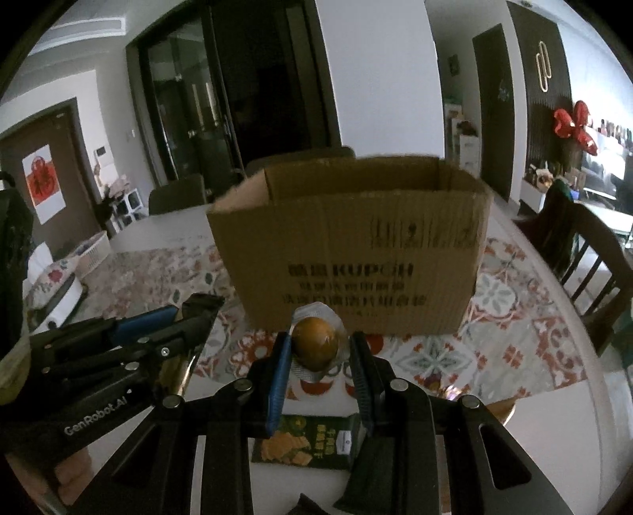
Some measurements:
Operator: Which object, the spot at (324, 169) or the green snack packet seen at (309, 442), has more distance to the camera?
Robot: The spot at (324, 169)
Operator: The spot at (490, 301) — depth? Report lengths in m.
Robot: About 0.248 m
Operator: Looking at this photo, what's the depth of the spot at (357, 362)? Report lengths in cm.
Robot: About 9.8 cm
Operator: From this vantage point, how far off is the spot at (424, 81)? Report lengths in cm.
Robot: About 92.0 cm
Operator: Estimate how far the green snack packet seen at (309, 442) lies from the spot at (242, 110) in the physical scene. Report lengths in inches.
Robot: About 70.2 in
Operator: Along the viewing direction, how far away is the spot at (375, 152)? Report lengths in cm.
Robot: About 124.7 cm
